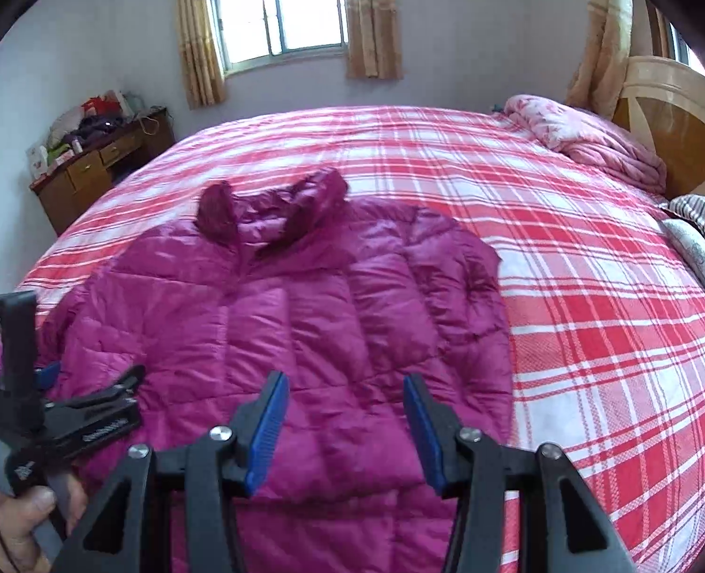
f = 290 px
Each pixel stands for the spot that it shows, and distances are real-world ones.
distance from the point at (380, 344) to the point at (394, 298) - 0.035 m
depth at the point at (380, 344) - 0.171 m
which farther the point at (341, 221) vs the point at (394, 298) - The point at (341, 221)
extra depth of the point at (168, 135) over the point at (495, 99) - 0.294 m
less depth (the point at (381, 91) vs the point at (479, 459)) - The point at (479, 459)
measured distance the point at (168, 135) to the point at (341, 221) - 2.486 m
line length the point at (495, 99) to the point at (381, 91) - 0.793 m
